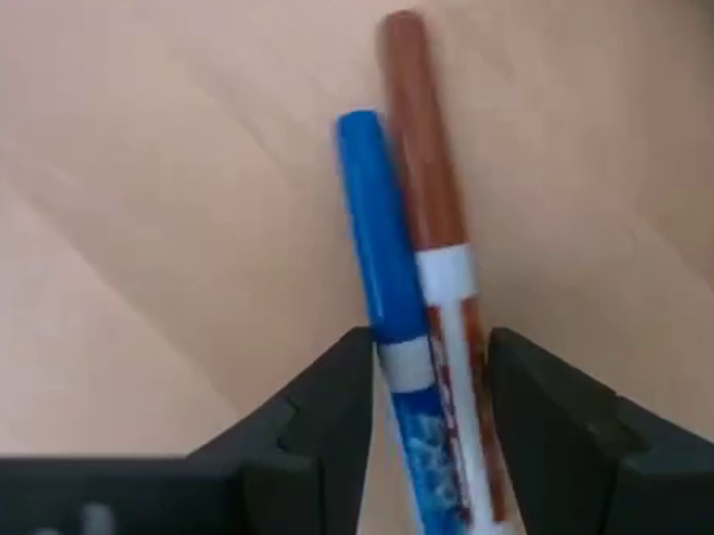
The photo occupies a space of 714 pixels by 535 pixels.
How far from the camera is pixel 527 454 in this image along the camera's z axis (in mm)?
81

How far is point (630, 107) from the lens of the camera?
0.118 m

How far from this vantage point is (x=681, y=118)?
0.117m

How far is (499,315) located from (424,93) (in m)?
0.056

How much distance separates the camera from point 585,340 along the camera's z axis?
12.3 cm

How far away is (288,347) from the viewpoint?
135mm

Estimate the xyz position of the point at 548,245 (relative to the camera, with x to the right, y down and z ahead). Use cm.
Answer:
(4.7, -0.5, 12.3)

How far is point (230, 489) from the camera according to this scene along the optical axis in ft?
0.116

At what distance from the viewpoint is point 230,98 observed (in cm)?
13.2

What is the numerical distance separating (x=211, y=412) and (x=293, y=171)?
2.64 inches

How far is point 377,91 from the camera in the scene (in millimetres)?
125

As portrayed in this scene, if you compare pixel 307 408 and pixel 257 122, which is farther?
pixel 257 122

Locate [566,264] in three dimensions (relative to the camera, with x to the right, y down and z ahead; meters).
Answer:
(0.051, -0.001, 0.123)

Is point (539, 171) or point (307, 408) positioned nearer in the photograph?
point (307, 408)

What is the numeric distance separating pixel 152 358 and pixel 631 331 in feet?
0.402

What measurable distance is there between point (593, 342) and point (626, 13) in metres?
0.078

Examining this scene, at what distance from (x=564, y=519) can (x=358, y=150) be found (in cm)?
7.6

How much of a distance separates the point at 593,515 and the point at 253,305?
0.096 metres

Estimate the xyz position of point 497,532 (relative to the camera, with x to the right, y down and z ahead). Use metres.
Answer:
(0.029, 0.055, 0.106)

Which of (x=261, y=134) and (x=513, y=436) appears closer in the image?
(x=513, y=436)

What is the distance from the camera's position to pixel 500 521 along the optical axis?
106mm
